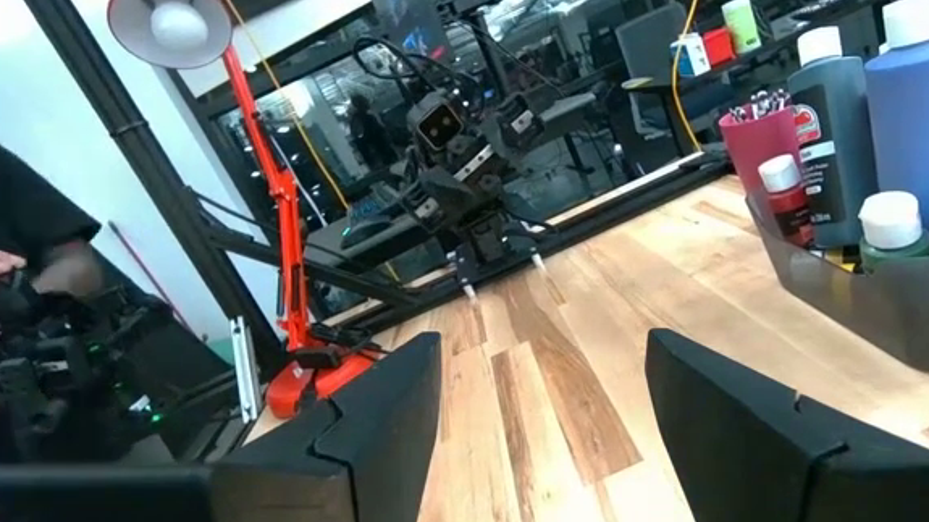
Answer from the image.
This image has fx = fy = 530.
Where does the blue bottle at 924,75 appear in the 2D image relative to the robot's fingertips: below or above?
above

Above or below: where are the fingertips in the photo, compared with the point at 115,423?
above

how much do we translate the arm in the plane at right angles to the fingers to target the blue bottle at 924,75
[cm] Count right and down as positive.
[21.2, -5.0]

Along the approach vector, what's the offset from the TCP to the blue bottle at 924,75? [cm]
19.8

